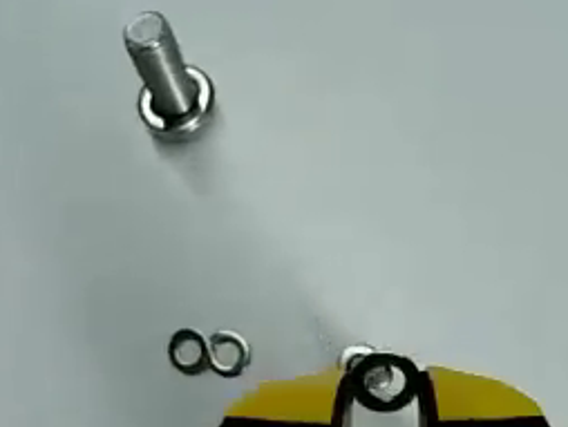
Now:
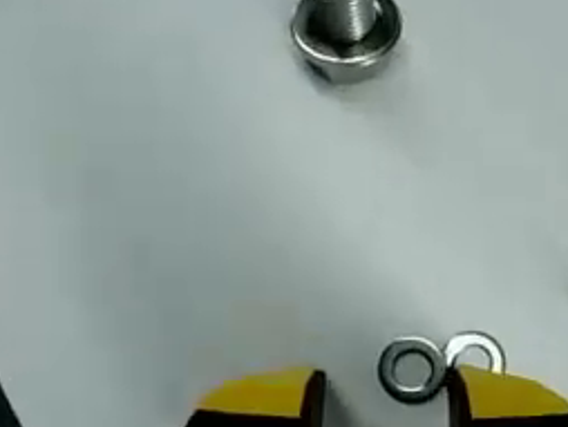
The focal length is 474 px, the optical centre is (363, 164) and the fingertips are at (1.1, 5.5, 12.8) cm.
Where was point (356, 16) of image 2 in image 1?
[179, 98]
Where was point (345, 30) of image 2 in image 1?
[172, 107]
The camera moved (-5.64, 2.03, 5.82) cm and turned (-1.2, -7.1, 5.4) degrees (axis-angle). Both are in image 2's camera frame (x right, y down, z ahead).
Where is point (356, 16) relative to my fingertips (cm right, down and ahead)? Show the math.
Match in image 1: (179, 98)
Lens distortion: too large to triangulate
Estimated depth ~ 14.4 cm
Right of the camera ~ -0.2 cm
Down from the camera ~ -4.7 cm
Offset = (right, down, depth) - fingertips = (-0.2, -4.7, 14.4) - (1.1, 5.5, 12.8) = (-1.3, -10.2, 1.6) cm
If I closed now, would that point be between the fingertips? no
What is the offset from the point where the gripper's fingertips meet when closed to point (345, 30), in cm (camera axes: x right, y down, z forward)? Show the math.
Match in image 1: (172, 107)
Lens distortion: too large to triangulate
Estimated depth ~ 14.8 cm
Right of the camera = (x - centre x) * depth / focal length = (345 - 363) * 14.8 / 474 = -0.6 cm
Down from the camera = (y - centre y) * depth / focal length = (30 - 164) * 14.8 / 474 = -4.2 cm
Offset = (right, down, depth) - fingertips = (-0.6, -4.2, 14.8) - (1.1, 5.5, 12.8) = (-1.7, -9.7, 2.0) cm
If I closed now, would that point be between the fingertips? no
